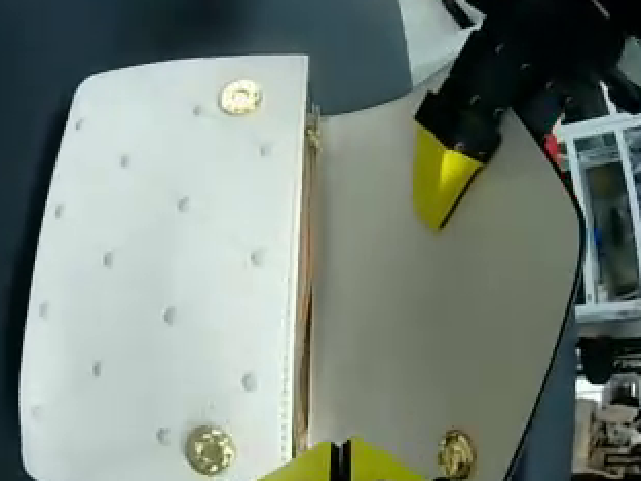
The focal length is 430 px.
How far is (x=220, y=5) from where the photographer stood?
34.3cm

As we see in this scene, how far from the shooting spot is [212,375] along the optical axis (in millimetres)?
155

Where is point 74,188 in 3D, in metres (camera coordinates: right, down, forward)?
(-0.116, -0.027, 0.182)

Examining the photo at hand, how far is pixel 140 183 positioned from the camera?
0.182 metres

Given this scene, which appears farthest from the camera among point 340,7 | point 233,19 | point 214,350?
point 340,7

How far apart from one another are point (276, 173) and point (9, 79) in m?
0.187

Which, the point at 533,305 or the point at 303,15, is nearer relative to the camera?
the point at 533,305

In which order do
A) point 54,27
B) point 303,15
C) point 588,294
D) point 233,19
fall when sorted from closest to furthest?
point 54,27 < point 233,19 < point 303,15 < point 588,294

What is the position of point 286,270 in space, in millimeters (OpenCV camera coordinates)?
(-13, 12, 169)

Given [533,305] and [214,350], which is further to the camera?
[214,350]

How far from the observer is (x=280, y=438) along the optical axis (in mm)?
148

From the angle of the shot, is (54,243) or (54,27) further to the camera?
(54,27)

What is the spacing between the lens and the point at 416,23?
2.559 metres

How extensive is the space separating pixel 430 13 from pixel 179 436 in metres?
3.293

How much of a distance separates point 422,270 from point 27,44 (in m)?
0.272

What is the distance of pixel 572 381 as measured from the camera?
1231 mm

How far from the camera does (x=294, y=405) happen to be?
0.157m

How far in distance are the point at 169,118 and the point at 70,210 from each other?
6.3 centimetres

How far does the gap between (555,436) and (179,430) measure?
122.9 centimetres

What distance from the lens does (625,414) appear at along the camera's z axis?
3.923 meters

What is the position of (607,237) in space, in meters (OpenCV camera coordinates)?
(1.984, -0.060, 2.550)

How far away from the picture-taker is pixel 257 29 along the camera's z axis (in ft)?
1.227

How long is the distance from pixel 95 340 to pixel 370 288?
0.121 meters
